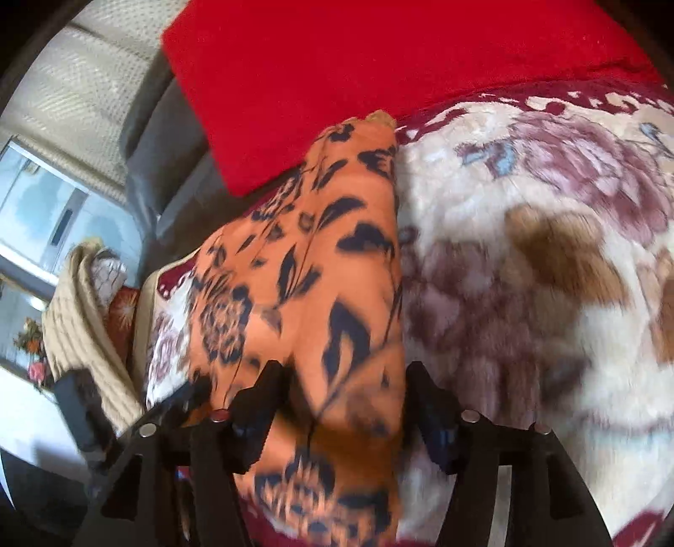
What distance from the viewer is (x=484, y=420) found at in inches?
2.62

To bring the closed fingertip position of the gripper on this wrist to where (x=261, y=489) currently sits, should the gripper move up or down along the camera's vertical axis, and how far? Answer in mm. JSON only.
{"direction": "down", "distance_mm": 61}

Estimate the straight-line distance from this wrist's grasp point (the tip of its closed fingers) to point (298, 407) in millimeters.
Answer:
37

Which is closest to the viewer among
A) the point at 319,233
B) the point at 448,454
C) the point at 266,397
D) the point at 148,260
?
the point at 448,454

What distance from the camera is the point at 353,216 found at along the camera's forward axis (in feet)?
0.396

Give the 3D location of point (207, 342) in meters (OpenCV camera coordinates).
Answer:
(-0.103, 0.039, 0.185)

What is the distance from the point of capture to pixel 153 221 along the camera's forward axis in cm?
68.5

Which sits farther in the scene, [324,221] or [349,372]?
[324,221]

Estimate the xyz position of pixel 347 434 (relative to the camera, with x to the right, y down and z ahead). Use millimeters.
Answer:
(3, 51, 85)

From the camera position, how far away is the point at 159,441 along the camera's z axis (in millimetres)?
57

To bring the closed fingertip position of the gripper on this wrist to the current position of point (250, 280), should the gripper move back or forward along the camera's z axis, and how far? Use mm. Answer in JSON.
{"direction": "forward", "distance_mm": 44}

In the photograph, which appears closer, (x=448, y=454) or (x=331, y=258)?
(x=448, y=454)

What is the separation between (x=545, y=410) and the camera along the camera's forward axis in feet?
0.256

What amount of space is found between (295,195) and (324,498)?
0.626 ft

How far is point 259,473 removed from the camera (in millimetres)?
101

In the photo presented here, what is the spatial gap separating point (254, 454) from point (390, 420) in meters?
0.050

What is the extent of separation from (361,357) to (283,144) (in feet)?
1.189

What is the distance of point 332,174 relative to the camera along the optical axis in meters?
0.142

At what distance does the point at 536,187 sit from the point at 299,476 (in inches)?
7.82

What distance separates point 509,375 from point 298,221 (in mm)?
152

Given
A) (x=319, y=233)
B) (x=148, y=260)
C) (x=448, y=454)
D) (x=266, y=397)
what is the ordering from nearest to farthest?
(x=448, y=454) → (x=266, y=397) → (x=319, y=233) → (x=148, y=260)

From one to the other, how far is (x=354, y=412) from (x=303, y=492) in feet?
0.142

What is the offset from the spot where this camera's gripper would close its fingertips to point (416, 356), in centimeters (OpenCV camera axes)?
(4.1, -0.2, 0.4)

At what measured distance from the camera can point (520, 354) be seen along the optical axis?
98 millimetres

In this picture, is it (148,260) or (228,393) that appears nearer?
(228,393)

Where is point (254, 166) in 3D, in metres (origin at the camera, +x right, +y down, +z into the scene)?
(-0.140, -0.211, 0.385)

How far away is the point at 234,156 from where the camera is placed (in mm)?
383
